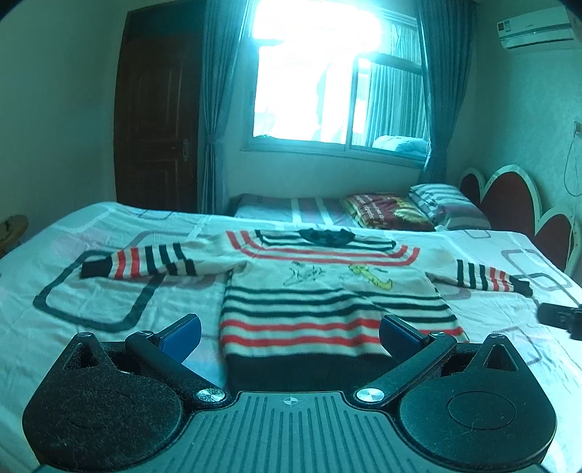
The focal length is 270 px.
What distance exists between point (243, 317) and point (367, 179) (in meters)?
2.148

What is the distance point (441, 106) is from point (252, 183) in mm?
1850

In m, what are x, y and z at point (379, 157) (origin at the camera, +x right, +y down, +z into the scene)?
(0.789, -0.844, 2.237)

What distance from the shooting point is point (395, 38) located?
5.861ft

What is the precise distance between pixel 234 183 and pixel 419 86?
2.086 m

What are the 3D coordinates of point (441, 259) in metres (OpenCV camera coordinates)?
(0.428, 0.021, 0.693)

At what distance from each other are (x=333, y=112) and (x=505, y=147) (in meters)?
1.558

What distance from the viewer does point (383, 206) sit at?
1.798 metres

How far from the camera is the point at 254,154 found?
214.8 centimetres

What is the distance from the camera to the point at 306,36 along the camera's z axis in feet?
5.812

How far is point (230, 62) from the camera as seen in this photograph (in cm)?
170.3

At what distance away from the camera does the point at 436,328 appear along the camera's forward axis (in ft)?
1.435

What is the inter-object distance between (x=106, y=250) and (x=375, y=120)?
2.529 meters

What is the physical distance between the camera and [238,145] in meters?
2.108

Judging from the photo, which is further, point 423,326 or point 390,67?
point 390,67

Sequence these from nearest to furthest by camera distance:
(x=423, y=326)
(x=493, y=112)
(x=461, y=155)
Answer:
(x=423, y=326)
(x=493, y=112)
(x=461, y=155)

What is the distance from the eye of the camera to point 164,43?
5.391 feet

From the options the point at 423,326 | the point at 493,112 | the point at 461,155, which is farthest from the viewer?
the point at 461,155

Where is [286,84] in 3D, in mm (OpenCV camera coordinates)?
(-48, -1445, 2024)

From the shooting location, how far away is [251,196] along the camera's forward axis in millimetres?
2161

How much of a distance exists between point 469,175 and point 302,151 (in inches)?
62.25

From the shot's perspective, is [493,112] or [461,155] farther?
[461,155]

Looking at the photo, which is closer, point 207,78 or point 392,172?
point 207,78
